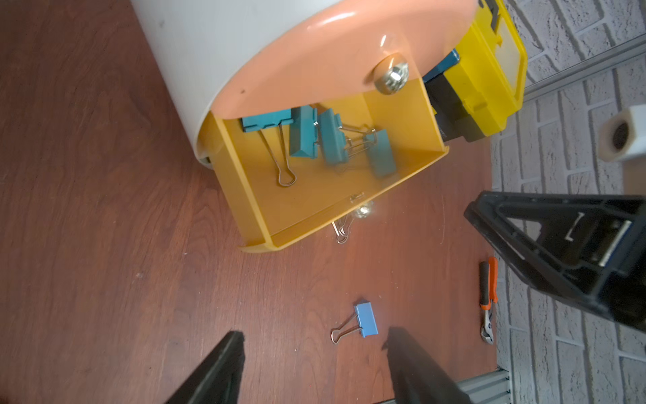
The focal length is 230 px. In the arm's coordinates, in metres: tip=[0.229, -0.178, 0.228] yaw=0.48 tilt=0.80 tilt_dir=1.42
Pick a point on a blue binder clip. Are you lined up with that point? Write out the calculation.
Blue binder clip: at (364, 314)
Where the gripper would land if it went straight down: (226, 275)
Offset right in the picture ~ 0.214 m
Offset up in the picture ~ -0.071 m
Picture right, in the arm's axes = (cos(yaw), sin(yaw)) = (cos(0.48), sin(0.48)) = (0.887, 0.462)
Picture up, in the arm's axes = (-sin(yaw), cos(yaw)) = (-0.462, 0.887)
Move = offset right * picture right + offset up * picture up = 0.214 * (0.887, 0.462) + (-0.071) * (-0.462, 0.887) = (0.223, 0.036) m
Target = tip + move = (0.229, -0.178) + (0.223, 0.036) = (0.452, -0.142) m
Distance to move = sqrt(0.223**2 + 0.036**2) = 0.226 m
Lined up (within 0.02 m)? 0.226 >= 0.02, so no
